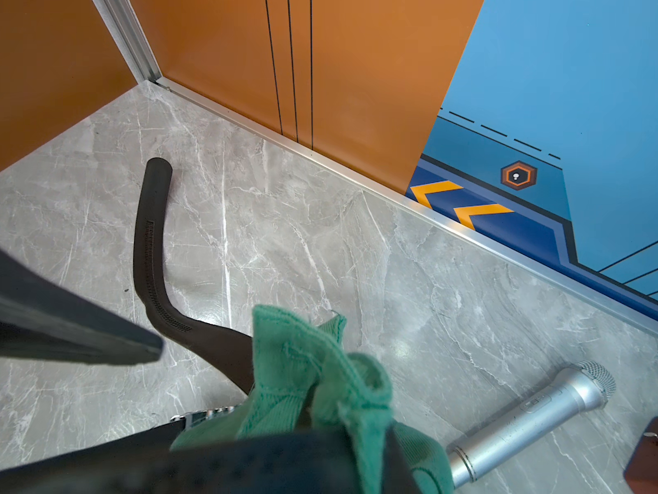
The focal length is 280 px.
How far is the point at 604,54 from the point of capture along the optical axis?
0.805 ft

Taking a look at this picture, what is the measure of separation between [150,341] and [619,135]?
443 millimetres

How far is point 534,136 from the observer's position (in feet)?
1.074

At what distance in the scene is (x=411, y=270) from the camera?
16.51 inches

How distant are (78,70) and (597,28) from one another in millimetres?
772

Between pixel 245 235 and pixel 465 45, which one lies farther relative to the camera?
pixel 245 235

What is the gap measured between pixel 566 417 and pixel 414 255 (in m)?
0.255

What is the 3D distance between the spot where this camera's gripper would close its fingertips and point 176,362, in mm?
331

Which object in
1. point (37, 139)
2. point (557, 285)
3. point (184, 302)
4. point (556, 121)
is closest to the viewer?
point (556, 121)

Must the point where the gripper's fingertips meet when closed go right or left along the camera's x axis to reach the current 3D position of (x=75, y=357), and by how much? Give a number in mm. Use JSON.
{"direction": "left", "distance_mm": 70}

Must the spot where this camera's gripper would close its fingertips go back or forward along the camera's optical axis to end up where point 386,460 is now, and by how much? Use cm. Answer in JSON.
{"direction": "back", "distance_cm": 3.3}

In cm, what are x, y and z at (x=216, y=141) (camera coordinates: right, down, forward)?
(-20.7, -18.4, 52.4)

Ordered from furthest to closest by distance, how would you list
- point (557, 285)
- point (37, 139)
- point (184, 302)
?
point (37, 139), point (557, 285), point (184, 302)

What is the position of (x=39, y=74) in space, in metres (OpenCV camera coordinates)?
(-0.483, -0.269, 0.485)

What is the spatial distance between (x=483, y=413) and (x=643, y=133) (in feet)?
1.120

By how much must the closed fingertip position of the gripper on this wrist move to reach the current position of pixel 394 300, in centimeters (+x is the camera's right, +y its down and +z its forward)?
(9.0, 2.3, 30.1)

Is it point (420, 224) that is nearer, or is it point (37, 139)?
point (420, 224)

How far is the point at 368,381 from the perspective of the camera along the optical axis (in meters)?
0.071

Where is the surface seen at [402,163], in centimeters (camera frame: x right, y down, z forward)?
(12.6, -13.3, 46.3)

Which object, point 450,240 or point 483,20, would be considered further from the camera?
point 450,240

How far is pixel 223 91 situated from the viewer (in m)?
0.567

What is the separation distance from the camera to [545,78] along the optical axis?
282 millimetres

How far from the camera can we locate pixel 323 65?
16.02 inches

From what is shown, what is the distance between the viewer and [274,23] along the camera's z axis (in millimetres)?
399

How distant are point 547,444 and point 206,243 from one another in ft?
1.685

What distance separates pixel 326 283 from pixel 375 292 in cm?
7.2

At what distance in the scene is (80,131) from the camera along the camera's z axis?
0.522m
